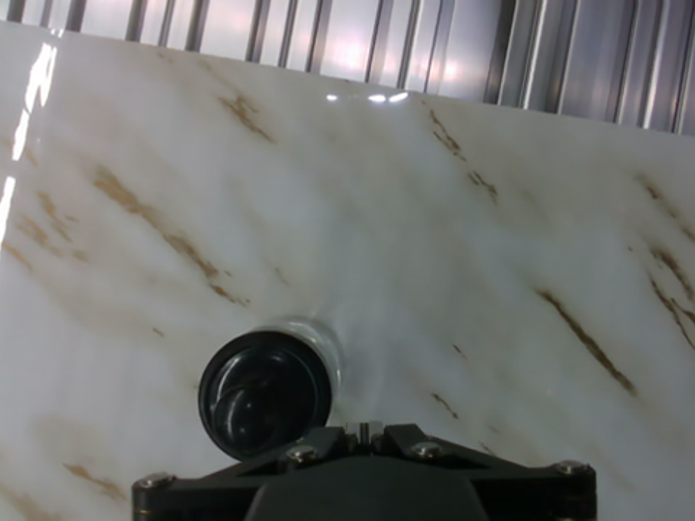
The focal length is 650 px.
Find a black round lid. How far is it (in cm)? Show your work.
Pixel: (264, 390)
Opposite edges: (201, 413), (324, 366)
Apparent span = sqrt((324 - 201)**2 + (413 - 366)**2) = 132 px
Actual span ~ 6.2 cm
Depth = focal length * actual span / apparent span = 650 * 6.2 / 132 = 30.5 cm
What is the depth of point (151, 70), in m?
0.43
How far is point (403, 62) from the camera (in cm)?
43.9
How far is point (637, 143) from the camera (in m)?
0.44
